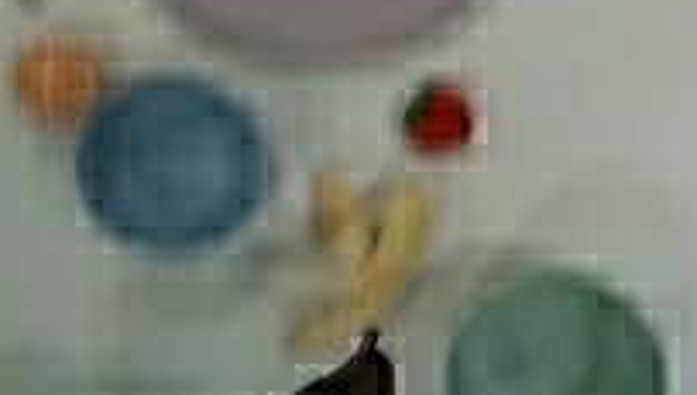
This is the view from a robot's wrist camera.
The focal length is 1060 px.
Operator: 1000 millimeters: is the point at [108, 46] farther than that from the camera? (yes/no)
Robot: no
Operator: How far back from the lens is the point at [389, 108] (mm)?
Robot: 629 millimeters
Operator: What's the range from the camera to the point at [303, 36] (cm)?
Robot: 62.5 centimeters
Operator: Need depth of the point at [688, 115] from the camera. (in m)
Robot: 0.614 meters
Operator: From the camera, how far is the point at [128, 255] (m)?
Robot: 0.640 meters
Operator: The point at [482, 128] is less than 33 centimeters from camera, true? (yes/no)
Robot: no
